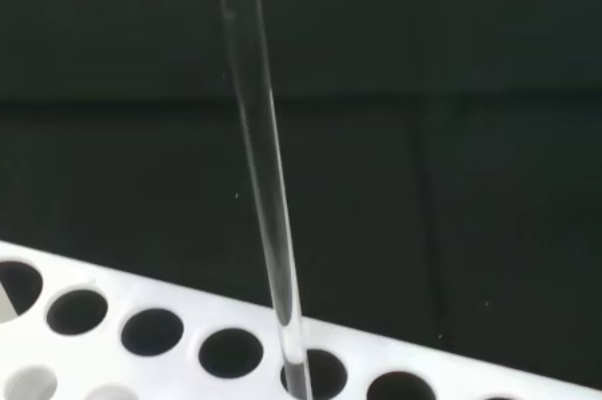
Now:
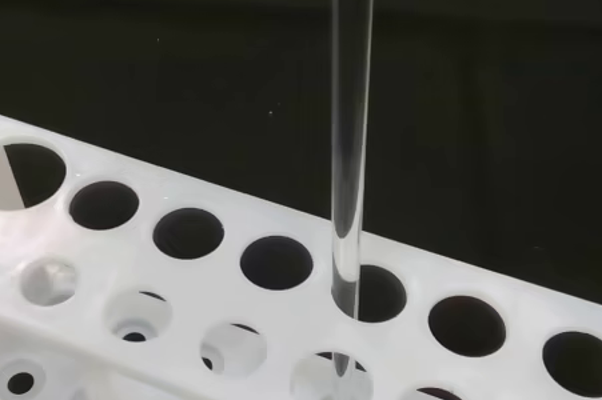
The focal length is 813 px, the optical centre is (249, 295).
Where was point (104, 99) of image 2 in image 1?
[85, 194]
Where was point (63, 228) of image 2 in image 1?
[42, 336]
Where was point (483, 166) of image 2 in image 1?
[436, 229]
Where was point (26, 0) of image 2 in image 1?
[9, 107]
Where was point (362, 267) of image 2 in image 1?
[307, 350]
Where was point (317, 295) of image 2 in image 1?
[266, 380]
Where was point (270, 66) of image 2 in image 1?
[235, 150]
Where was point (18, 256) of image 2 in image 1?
[2, 366]
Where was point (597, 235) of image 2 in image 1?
[544, 287]
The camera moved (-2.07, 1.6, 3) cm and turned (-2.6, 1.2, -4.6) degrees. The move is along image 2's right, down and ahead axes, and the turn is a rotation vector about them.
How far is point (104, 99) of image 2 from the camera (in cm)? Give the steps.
Match in image 1: (85, 194)
Lens distortion: small
With the camera's turn undone = (85, 194) rotated by (2.6, -1.2, 4.6) degrees = (76, 142)
Shift in y = 142 - 99 = 43 px
Pixels from centre = 142 - 295 = -153 px
Depth = (focal length × move down - pixels from centre × move ahead) / shift = (813 × 1.6 - (-153) × 3) / 43 = (1300.8 - (-459)) / 43 = 1759.8 / 43 = 40.9 cm
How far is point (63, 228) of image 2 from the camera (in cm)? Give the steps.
Match in image 1: (42, 336)
Lens distortion: small
With the camera's turn undone = (42, 336) rotated by (2.6, -1.2, 4.6) degrees = (23, 282)
Shift in y = 282 - 228 = 54 px
Pixels from centre = 282 - 295 = -13 px
Depth = (focal length × move down - pixels from centre × move ahead) / shift = (813 × 1.6 - (-13) × 3) / 54 = (1300.8 - (-39)) / 54 = 1339.8 / 54 = 24.8 cm
